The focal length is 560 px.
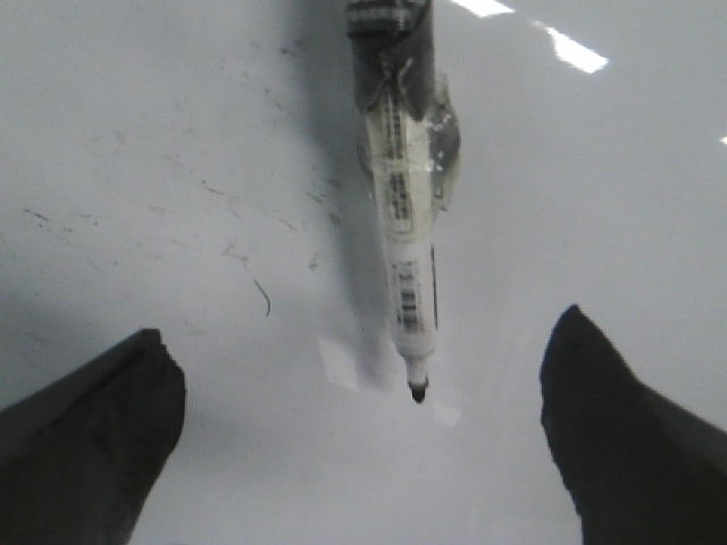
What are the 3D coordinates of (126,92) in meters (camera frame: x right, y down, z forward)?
(-0.069, -0.045, 0.162)

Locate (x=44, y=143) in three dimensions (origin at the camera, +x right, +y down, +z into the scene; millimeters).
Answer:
(-95, -31, 168)

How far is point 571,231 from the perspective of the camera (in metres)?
0.179

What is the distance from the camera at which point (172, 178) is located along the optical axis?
172mm

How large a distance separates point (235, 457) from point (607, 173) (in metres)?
0.167

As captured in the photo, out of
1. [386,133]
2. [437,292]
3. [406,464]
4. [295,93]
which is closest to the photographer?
[386,133]

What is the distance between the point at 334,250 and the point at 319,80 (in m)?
0.054

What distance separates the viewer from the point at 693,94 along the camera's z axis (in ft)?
0.531

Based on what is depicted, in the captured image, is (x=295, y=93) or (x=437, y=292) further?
(x=437, y=292)

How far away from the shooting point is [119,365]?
0.275 feet

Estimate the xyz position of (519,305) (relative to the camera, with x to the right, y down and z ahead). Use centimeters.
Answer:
(5.3, 2.0, 19.0)

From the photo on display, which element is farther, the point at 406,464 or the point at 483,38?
the point at 406,464

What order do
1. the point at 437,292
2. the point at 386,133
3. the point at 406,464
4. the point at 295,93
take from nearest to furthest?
the point at 386,133
the point at 295,93
the point at 437,292
the point at 406,464

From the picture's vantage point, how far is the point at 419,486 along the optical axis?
0.728 feet

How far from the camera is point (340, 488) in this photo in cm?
22.3

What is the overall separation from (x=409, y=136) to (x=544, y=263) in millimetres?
73

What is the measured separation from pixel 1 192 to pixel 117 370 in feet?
0.406

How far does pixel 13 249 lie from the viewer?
0.593 feet

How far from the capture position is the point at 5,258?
0.597 feet

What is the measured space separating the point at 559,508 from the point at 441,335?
95 mm

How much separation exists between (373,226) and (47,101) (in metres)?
0.102

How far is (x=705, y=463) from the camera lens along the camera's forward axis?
65mm

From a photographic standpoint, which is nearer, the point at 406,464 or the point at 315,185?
the point at 315,185
